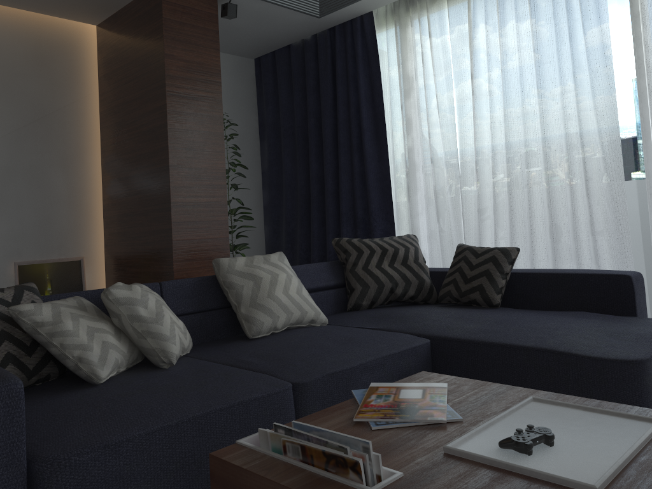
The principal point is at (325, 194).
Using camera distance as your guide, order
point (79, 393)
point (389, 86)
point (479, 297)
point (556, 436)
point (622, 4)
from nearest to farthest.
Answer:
point (556, 436)
point (79, 393)
point (479, 297)
point (622, 4)
point (389, 86)

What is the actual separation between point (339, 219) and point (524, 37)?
2.11 meters

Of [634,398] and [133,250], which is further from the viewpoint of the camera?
[133,250]

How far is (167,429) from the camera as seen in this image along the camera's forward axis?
156 cm

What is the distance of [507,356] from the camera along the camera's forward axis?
2281mm

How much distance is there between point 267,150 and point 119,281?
1944 mm

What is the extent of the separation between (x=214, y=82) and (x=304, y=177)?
56.7 inches

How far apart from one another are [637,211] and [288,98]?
315 centimetres

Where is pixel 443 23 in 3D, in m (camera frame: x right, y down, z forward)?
(0.88, -1.28, 4.23)

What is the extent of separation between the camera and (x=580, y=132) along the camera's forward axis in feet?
11.4

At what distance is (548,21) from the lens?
146 inches

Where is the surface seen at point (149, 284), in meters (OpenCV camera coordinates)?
(-0.80, 0.41, 2.57)

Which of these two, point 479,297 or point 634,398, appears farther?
point 479,297

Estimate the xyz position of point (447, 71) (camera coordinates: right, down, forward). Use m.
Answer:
(0.91, -0.92, 4.20)

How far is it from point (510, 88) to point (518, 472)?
10.5 ft

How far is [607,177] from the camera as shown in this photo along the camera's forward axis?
3.42 m

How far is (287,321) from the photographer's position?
2.70 m

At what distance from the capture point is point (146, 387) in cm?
185

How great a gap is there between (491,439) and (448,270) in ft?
7.10

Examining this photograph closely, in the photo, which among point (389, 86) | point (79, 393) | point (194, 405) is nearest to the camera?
point (194, 405)

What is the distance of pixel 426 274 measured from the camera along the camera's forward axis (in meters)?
3.43

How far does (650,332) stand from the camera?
2.32m

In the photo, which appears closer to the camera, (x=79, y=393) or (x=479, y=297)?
(x=79, y=393)
